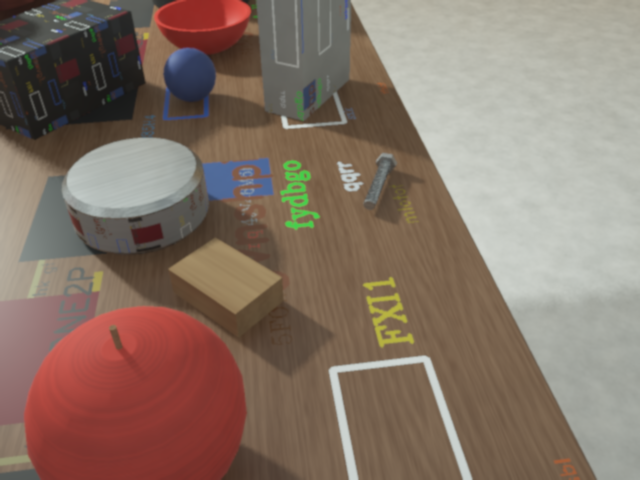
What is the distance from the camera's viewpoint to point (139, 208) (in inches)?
13.79

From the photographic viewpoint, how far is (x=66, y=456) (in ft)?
0.669

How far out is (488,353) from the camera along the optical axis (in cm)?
31.0

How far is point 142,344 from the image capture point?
21.9cm

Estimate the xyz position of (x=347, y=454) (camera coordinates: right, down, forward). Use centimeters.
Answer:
(1.2, 9.3, 26.8)

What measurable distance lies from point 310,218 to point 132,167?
0.115 meters

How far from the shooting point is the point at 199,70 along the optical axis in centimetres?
49.3

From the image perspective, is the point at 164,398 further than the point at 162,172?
No

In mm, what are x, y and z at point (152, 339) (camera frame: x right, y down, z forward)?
(-60, 36, 222)

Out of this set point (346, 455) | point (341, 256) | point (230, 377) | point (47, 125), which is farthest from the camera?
point (47, 125)

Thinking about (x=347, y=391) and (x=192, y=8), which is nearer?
(x=347, y=391)

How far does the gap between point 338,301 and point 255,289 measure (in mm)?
48

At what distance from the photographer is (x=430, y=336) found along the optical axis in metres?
0.319

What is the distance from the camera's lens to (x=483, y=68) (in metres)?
2.227

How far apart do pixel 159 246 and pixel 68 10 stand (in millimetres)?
264

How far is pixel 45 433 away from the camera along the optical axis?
20.8 cm

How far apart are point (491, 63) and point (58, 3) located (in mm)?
1982

